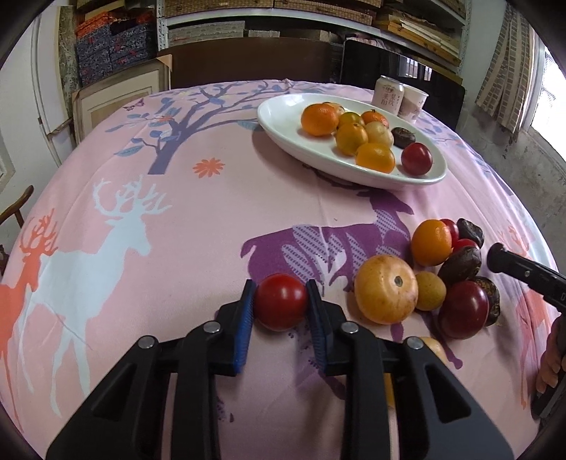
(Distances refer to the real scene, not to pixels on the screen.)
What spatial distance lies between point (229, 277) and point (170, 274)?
42mm

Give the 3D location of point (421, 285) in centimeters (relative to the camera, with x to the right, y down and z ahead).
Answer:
(9.2, 3.4, 11.6)

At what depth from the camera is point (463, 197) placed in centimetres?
22.1

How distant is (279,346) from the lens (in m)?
0.11

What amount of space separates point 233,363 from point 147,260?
0.364ft

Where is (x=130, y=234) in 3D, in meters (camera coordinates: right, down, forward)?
(-0.123, 0.001, 0.149)

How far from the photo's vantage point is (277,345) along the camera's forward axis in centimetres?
11.1

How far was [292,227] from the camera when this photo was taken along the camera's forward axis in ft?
0.54

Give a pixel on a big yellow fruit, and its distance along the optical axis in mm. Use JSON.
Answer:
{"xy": [386, 289], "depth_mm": 107}

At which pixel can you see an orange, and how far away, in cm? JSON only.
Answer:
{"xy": [431, 242], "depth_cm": 13.2}

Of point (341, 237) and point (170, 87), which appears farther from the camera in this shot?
point (170, 87)

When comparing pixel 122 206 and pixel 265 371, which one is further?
pixel 122 206

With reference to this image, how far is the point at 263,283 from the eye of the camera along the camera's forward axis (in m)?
0.11

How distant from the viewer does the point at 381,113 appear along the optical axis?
1.016ft

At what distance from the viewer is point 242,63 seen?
81.9cm

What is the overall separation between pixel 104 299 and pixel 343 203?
0.21 metres

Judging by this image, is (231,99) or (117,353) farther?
(231,99)

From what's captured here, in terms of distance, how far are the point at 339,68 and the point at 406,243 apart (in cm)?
116.7

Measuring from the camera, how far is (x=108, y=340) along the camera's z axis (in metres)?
0.09
